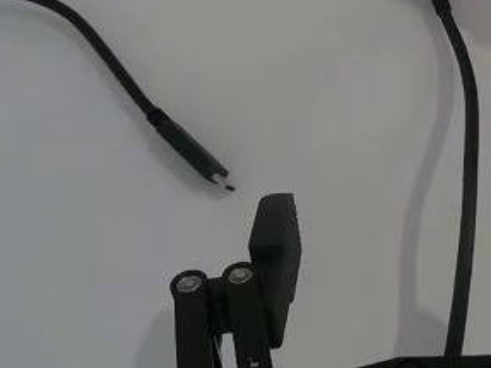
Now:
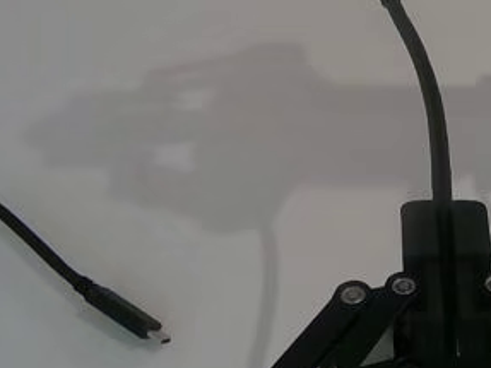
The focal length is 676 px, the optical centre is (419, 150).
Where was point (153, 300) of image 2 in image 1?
[223, 142]
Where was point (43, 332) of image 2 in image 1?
[112, 158]
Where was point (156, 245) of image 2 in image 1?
[231, 90]
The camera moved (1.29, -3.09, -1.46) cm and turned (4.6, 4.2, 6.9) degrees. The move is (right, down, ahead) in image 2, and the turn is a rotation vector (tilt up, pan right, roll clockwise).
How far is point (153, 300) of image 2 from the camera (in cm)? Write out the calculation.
Same point in image 1: (223, 142)
Lens distortion: small
With the camera's turn undone = (223, 142) rotated by (-4.6, -4.2, -6.9) degrees = (171, 224)
Disparity in y = 224 − 300 = -76 px
Pixels from centre = 224 − 150 = 74 px
Depth = (focal length × move down − pixels from centre × move ahead) / disparity = (676 × (-3.09) − 74 × (-1.46)) / (-76) = (-2088.84 − (-108.04)) / (-76) = -1980.8 / (-76) = 26.1 cm
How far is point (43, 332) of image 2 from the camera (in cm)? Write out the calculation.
Same point in image 1: (112, 158)
Lens distortion: small
With the camera's turn undone = (112, 158) rotated by (-4.6, -4.2, -6.9) degrees = (55, 255)
Disparity in y = 255 − 332 = -77 px
Pixels from centre = 255 − 150 = 105 px
Depth = (focal length × move down − pixels from centre × move ahead) / disparity = (676 × (-3.09) − 105 × (-1.46)) / (-77) = (-2088.84 − (-153.3)) / (-77) = -1935.54 / (-77) = 25.1 cm
